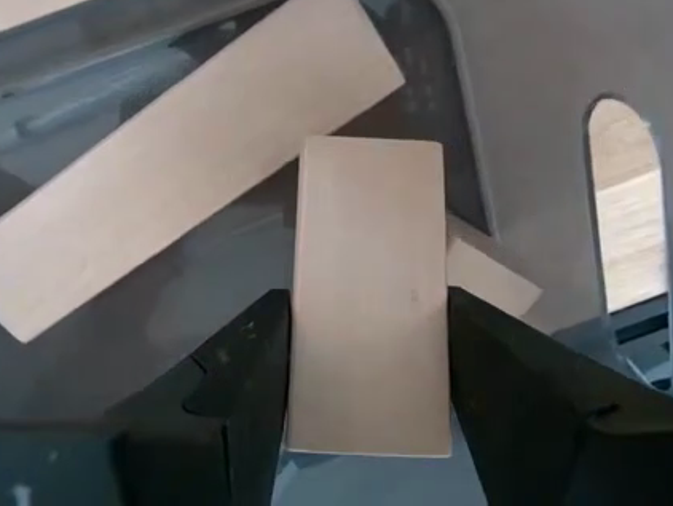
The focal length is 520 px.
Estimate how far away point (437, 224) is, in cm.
10.2
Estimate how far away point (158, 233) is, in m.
0.124
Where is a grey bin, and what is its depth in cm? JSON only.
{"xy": [563, 75], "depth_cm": 14.4}
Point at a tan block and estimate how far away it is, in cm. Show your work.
Position in the image: (367, 291)
Opposite edges: (368, 456), (378, 140)
Size in pixels = sqrt((378 - 368)^2 + (456 - 140)^2) = 316 px
Actual size: about 6.0 cm
Depth = focal length * actual size / size in pixels = 520 * 6.0 / 316 = 9.9 cm
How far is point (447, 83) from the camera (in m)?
0.143
